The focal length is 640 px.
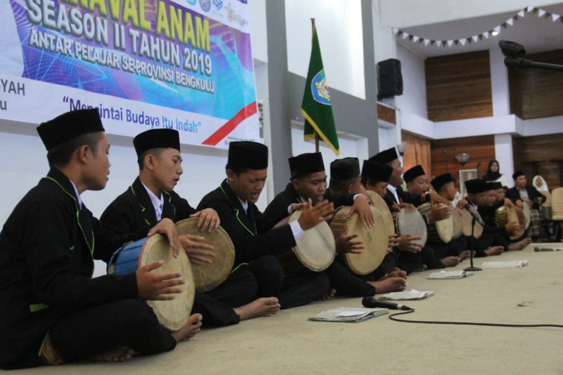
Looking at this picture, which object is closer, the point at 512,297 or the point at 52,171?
the point at 52,171

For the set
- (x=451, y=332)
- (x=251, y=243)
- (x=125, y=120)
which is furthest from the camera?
(x=125, y=120)

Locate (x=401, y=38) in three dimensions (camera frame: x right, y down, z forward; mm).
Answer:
(2519, -3144, 13422)

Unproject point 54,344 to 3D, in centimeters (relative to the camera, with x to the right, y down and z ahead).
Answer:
(-85, 58, 238)

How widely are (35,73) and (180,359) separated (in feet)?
8.22

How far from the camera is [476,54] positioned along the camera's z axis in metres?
15.4

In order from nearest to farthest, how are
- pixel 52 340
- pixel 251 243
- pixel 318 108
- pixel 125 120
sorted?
pixel 52 340
pixel 251 243
pixel 125 120
pixel 318 108

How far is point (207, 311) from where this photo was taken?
3197mm

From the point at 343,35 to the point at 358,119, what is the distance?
139cm

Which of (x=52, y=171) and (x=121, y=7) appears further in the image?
(x=121, y=7)

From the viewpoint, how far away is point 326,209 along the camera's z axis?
347 cm

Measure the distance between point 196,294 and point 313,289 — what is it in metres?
0.99

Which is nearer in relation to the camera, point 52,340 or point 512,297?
point 52,340

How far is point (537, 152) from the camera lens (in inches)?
623

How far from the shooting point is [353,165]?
4.90m

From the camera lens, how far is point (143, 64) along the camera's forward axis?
5.19 m

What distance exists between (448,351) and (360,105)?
8.00m

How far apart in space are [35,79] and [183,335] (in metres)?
2.25

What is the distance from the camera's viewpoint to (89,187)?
252cm

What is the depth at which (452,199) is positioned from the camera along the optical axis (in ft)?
24.2

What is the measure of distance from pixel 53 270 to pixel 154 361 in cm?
54

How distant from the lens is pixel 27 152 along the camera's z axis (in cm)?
438

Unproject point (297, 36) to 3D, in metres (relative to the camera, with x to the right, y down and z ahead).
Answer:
(0.22, -2.04, 8.61)
